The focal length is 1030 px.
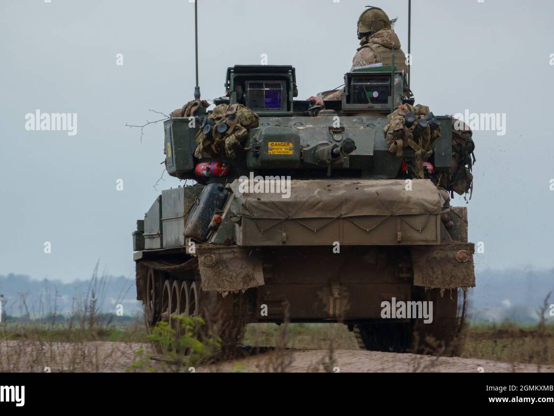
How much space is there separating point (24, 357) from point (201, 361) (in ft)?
6.91

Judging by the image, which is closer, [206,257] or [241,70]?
[206,257]

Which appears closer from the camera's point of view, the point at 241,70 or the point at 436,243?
the point at 436,243

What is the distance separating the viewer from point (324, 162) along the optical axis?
12.4m

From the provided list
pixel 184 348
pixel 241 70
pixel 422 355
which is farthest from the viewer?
pixel 241 70

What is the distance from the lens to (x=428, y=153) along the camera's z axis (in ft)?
42.6

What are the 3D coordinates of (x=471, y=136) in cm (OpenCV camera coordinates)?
(264, -97, 1404)

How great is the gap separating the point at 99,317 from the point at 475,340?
23.1 feet

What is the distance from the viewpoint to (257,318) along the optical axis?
12.1 meters

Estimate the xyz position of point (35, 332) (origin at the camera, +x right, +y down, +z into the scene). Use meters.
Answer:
(-2.45, 1.26, 10.46)

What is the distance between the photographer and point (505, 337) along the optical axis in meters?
15.9

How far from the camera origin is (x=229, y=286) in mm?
11338

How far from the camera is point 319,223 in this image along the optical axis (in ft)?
36.4

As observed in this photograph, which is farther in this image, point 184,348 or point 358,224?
point 358,224

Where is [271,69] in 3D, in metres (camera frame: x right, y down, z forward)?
(-0.07, -1.86, 13.88)

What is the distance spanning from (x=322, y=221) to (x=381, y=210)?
66 centimetres

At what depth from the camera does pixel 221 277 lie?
11.3 meters

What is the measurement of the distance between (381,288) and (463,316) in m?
1.13

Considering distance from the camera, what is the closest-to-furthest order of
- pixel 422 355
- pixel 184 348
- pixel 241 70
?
pixel 184 348
pixel 422 355
pixel 241 70

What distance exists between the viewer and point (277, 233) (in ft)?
36.3

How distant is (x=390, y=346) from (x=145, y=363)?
272 inches

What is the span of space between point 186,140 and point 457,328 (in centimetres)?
419

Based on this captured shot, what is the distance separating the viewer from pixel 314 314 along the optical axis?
12076 millimetres
